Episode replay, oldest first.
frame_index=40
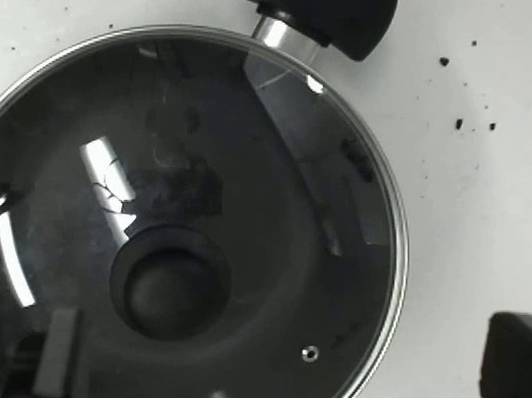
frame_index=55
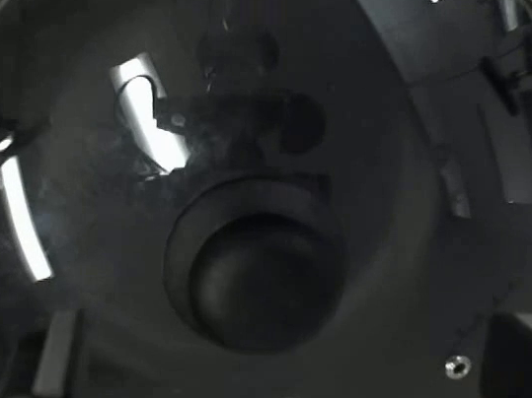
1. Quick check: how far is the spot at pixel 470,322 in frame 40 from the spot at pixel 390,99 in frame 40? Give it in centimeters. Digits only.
16.8
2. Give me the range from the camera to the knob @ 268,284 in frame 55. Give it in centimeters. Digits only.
20.3
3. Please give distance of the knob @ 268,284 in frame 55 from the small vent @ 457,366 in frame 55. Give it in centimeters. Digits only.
12.9
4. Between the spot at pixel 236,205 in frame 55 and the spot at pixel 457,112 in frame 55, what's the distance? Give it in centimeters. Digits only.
15.0
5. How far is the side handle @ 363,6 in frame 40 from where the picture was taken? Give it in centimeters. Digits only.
36.3
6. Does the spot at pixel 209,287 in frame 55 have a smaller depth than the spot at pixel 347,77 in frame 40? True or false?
True
